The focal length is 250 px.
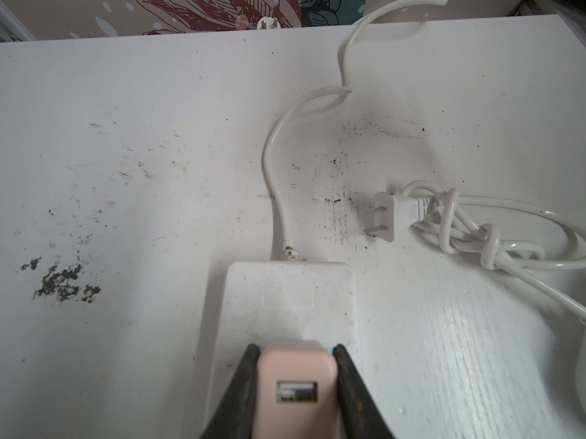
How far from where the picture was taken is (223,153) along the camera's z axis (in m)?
0.222

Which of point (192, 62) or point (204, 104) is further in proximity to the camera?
point (192, 62)

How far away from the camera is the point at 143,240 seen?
0.192 m

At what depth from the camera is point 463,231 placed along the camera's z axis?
17.2 centimetres

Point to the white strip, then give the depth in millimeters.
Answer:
(288,300), 140 millimeters

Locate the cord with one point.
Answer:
[273, 183]

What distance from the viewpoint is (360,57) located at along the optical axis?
26.6cm

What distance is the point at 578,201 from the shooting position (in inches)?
7.42

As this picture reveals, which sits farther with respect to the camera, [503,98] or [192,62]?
[192,62]

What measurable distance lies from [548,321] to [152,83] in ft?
1.262

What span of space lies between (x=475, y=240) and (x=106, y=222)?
0.899 ft

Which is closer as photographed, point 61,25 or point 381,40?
point 381,40

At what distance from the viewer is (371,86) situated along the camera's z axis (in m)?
0.247

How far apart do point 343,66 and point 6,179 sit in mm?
332

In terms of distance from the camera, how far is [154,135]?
0.234m

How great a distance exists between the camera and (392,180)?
203mm

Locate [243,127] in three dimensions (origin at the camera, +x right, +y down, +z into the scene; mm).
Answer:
(-47, -81, 233)

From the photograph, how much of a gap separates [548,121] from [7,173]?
49.2cm

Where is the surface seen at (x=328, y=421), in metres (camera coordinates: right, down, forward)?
(0.011, 0.056, 0.074)

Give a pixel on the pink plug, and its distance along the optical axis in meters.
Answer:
(295, 387), 0.077 meters
